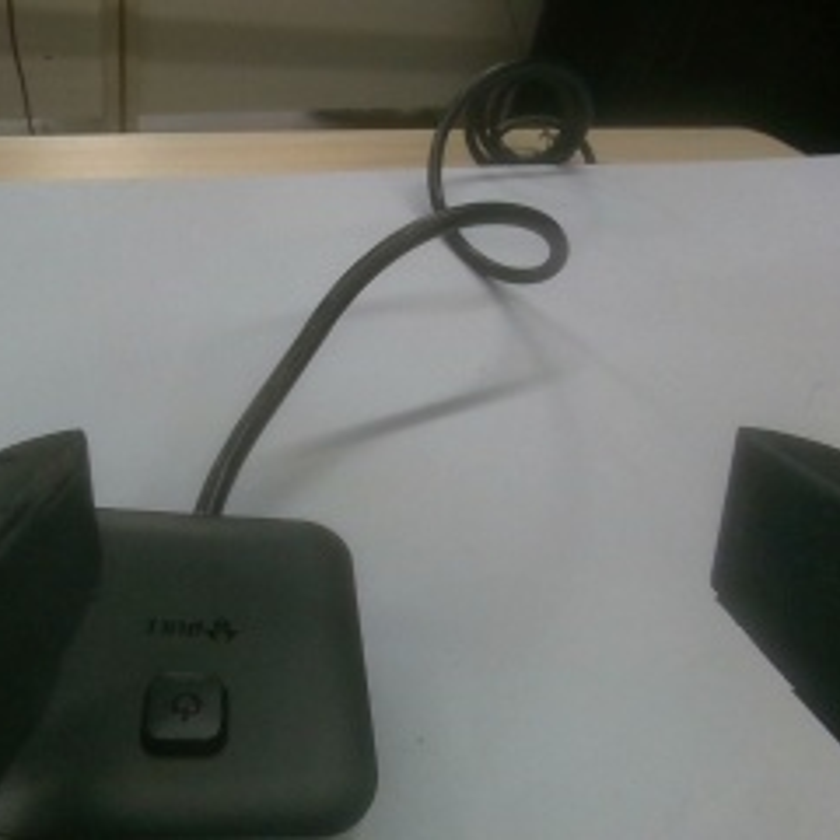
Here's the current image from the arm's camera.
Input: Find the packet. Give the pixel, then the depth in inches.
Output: This image doesn't seem to have a packet in it.
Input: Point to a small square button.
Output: (x=187, y=715)
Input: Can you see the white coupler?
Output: No.
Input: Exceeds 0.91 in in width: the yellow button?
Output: I can't tell, because I don't see any yellow button.
